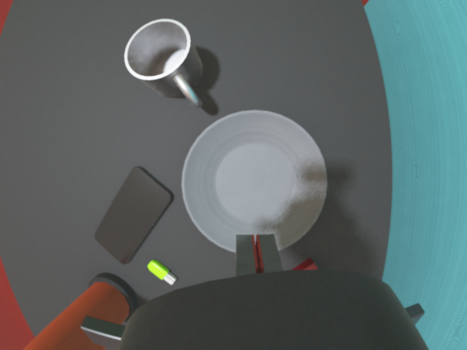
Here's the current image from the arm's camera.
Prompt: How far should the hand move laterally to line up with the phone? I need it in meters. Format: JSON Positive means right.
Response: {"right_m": -0.147}

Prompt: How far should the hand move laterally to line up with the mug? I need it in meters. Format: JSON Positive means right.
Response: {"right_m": -0.108}

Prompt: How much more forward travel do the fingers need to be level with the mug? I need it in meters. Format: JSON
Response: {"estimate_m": 0.219}

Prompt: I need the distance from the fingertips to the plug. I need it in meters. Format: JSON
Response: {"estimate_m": 0.229}

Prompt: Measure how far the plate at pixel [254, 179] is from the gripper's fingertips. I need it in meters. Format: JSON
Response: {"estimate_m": 0.172}

